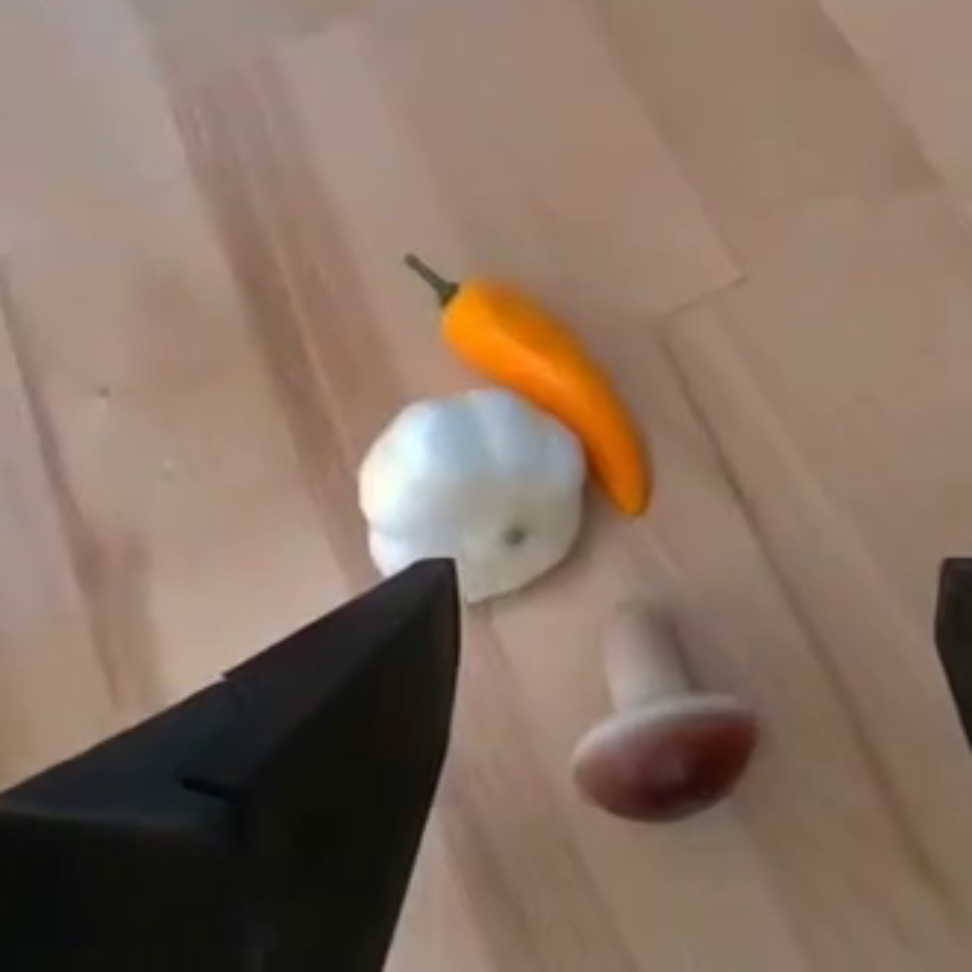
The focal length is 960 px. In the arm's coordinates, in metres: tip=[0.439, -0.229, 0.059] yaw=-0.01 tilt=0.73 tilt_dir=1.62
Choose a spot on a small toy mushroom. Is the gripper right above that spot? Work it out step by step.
Small toy mushroom: pixel (662, 753)
Going straight down, the gripper lands at: (694, 679)
Offset right in the image ≈ -0.006 m
Offset up in the image ≈ -0.012 m
Image right, in the arm's axes = (cos(yaw), sin(yaw)) = (cos(-0.01), sin(-0.01)) = (1.000, -0.010)
Image up, in the arm's axes = (-sin(yaw), cos(yaw)) = (0.010, 1.000)
Move = offset right × image right + offset up × image up = -0.006 × (1.000, -0.010) + (-0.012) × (0.010, 1.000) = (-0.006, -0.012) m
New position = tip + move = (0.439, -0.229) + (-0.006, -0.012) = (0.433, -0.241) m
Distance to move = √((-0.006)² + (-0.012)²) = 0.013 m
Lined up (within 0.02 m)? 0.013 < 0.02, so yes
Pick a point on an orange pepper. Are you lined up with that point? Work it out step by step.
Orange pepper: pixel (506, 339)
Going straight down, the gripper lands at: (694, 679)
Offset right in the image ≈ -0.033 m
Offset up in the image ≈ 0.061 m
Image right, in the arm's axes = (cos(yaw), sin(yaw)) = (cos(-0.01), sin(-0.01)) = (1.000, -0.010)
Image up, in the arm's axes = (-sin(yaw), cos(yaw)) = (0.010, 1.000)
Move = offset right × image right + offset up × image up = -0.033 × (1.000, -0.010) + 0.061 × (0.010, 1.000) = (-0.032, 0.061) m
New position = tip + move = (0.439, -0.229) + (-0.032, 0.061) = (0.407, -0.168) m
Distance to move = √((-0.032)² + 0.061²) = 0.069 m
Lined up (within 0.02 m)? 0.069 ≥ 0.02, so no
